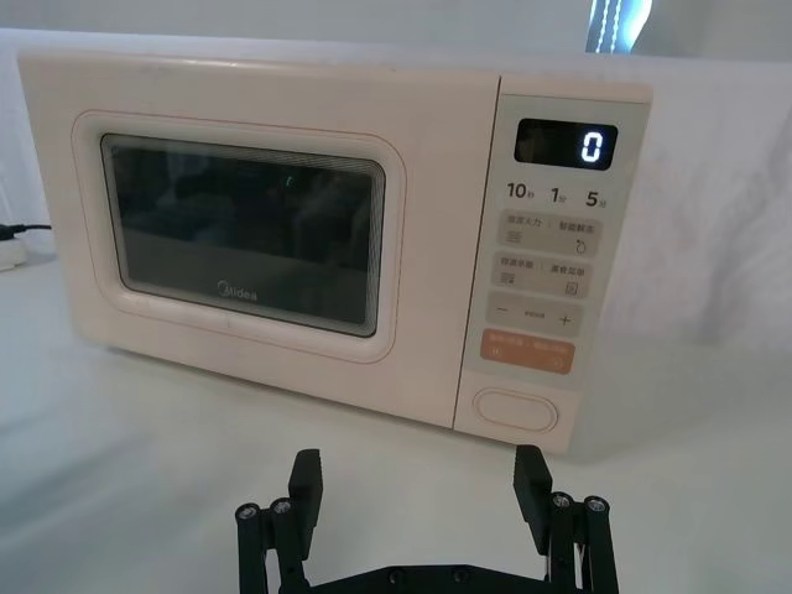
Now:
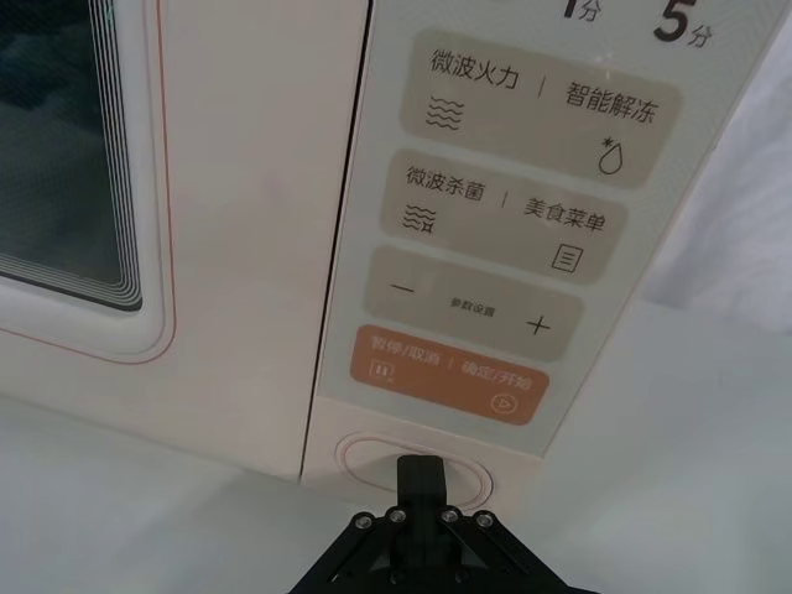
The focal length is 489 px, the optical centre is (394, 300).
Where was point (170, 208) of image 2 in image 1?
[399, 284]
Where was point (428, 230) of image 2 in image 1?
[511, 282]
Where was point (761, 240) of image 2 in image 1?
[771, 289]
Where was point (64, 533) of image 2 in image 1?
[339, 450]
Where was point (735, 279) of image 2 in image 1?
[758, 321]
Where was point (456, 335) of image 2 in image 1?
[528, 329]
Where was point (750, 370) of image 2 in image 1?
[764, 383]
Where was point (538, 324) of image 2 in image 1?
[565, 319]
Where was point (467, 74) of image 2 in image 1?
[521, 222]
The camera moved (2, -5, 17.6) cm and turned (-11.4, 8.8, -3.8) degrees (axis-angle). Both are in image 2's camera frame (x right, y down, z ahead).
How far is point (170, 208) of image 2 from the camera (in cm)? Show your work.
Same point in image 1: (399, 284)
Lens distortion: small
With the camera's turn undone = (399, 284) rotated by (11.4, -8.8, 3.8) degrees = (327, 182)
Disparity in x = 327 - 170 = 157 px
Pixels from centre = 327 - 394 = -67 px
Depth = (focal length * move right - pixels from centre * move ahead) / disparity = (489 * 2 - (-67) * 17.6) / 157 = (978 - (-1179.2)) / 157 = 2157.2 / 157 = 13.7 cm
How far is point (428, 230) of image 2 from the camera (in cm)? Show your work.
Same point in image 1: (511, 282)
Lens distortion: small
With the camera's turn undone = (511, 282) rotated by (11.4, -8.8, 3.8) degrees = (440, 190)
Disparity in y = 190 - 230 = -40 px
Pixels from centre = 190 - 300 = -110 px
Depth = (focal length * move down - pixels from centre * move ahead) / disparity = (489 * (-5) - (-110) * 17.6) / (-40) = (-2445 - (-1936)) / (-40) = -509 / (-40) = 12.7 cm
